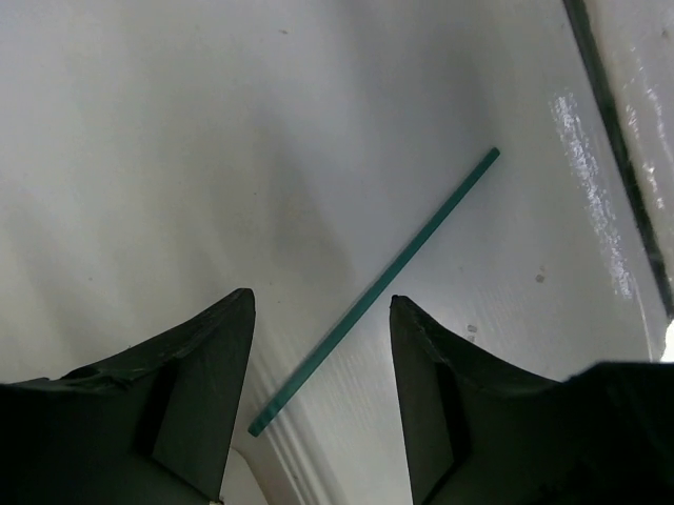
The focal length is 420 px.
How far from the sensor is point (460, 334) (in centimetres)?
20.0

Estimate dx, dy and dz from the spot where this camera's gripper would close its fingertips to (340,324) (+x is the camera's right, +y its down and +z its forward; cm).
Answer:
(0.8, 1.8, 5.8)

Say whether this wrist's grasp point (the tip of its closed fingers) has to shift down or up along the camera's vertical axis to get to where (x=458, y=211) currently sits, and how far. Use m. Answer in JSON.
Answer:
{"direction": "up", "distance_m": 0.037}

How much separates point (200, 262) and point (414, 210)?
11.0cm

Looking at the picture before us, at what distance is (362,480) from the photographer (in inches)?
8.81

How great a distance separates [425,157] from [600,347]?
4.78 inches

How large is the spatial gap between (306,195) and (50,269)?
0.15 meters

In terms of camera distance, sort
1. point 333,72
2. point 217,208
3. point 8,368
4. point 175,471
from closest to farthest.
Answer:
point 175,471 → point 333,72 → point 217,208 → point 8,368

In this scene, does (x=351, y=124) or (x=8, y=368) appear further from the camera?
(x=8, y=368)

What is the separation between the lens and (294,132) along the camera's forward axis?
191 millimetres

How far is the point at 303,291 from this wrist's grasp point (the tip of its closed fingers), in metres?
0.06

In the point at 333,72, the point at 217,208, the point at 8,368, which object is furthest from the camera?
the point at 8,368

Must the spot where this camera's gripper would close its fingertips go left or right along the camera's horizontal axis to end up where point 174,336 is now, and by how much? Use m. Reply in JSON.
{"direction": "left", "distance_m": 0.033}

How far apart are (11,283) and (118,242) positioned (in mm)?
73

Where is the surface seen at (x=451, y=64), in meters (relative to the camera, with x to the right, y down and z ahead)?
(0.049, -0.082, 0.176)

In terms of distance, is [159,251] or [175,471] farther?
[159,251]

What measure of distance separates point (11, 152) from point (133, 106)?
0.07 metres

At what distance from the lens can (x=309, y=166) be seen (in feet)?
0.63

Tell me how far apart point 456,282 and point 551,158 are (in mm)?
68

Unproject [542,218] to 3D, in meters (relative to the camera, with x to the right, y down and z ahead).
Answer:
(0.092, -0.017, 0.184)

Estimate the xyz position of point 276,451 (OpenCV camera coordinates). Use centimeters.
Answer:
(-3.3, 10.8, 22.7)

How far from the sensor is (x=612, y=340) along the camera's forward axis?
0.19 metres

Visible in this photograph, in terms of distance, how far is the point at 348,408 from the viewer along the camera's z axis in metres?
0.22

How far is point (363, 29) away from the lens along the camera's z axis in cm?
17.8

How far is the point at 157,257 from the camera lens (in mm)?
213

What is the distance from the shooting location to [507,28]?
17.0 centimetres

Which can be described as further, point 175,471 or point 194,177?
point 194,177
